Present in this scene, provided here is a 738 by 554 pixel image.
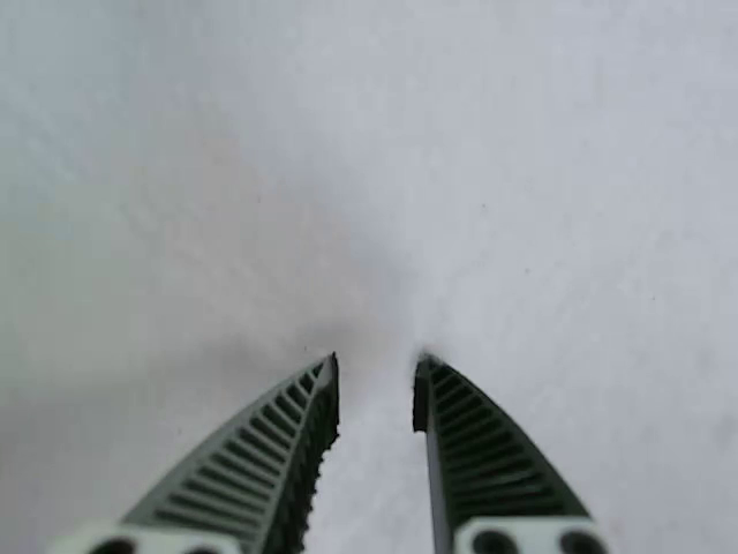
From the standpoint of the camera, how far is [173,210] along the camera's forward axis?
142 mm

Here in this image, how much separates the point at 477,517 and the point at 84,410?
109 mm

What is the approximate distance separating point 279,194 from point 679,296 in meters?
0.116

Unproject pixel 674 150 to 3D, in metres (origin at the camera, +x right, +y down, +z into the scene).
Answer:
(0.087, -0.037, 0.150)

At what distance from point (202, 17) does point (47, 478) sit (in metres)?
0.131

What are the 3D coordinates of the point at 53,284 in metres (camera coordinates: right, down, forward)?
(-0.085, 0.002, 0.140)

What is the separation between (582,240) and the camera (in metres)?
0.147

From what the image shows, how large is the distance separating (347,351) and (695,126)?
119 mm

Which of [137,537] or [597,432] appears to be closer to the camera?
[137,537]

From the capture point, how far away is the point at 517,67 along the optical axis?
14.9 centimetres

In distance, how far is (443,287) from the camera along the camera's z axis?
14.3 cm

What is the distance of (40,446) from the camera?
138 millimetres

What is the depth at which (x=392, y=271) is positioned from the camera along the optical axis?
0.143 m

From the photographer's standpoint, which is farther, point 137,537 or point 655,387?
point 655,387

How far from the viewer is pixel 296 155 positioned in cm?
14.4

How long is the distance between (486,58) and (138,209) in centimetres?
10.5

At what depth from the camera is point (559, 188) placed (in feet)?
0.483

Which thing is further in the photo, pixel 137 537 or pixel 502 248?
pixel 502 248

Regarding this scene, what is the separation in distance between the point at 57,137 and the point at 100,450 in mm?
85

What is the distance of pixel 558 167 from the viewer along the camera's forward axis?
148 mm

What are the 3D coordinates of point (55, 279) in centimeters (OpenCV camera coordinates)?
(-8.4, 0.0, 14.0)
